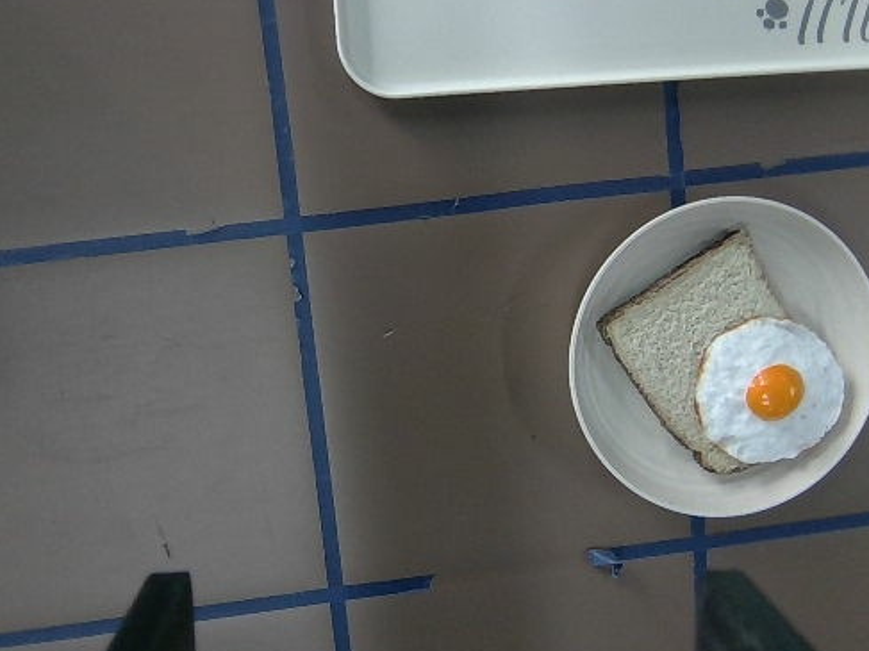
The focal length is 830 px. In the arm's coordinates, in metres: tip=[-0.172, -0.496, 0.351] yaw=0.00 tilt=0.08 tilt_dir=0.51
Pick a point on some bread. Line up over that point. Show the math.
Bread: pixel (661, 332)
Spot straight below the gripper: (357, 347)
Error right in the image: about 0.186 m
Error up in the image: about 0.006 m
Image right, in the arm's axes = (cos(yaw), sin(yaw)) = (cos(0.00), sin(0.00)) = (1.000, 0.000)
Image up, in the arm's axes = (-sin(yaw), cos(yaw)) = (0.000, 1.000)
Move = error right * image right + error up * image up = 0.186 * (1.000, 0.000) + 0.006 * (0.000, 1.000) = (0.186, 0.006) m
Target = tip + move = (-0.172, -0.496) + (0.186, 0.006) = (0.014, -0.490) m
Length of the move = sqrt(0.186^2 + 0.006^2) = 0.186 m
Lined up before the move (within 0.02 m)? 0.186 >= 0.02, so no
